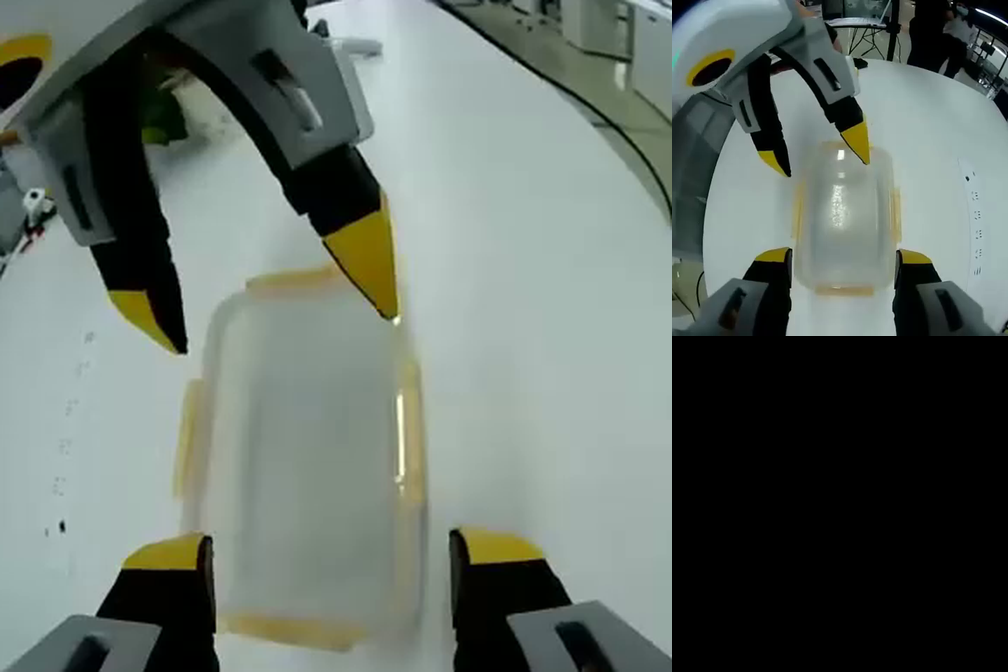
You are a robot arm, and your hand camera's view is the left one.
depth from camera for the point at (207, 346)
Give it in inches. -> 11.4
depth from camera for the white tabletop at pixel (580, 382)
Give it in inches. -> 7.6
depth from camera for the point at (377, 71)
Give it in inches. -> 19.1
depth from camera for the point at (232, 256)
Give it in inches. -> 13.2
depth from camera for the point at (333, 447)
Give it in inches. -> 8.7
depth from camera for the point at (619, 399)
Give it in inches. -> 7.1
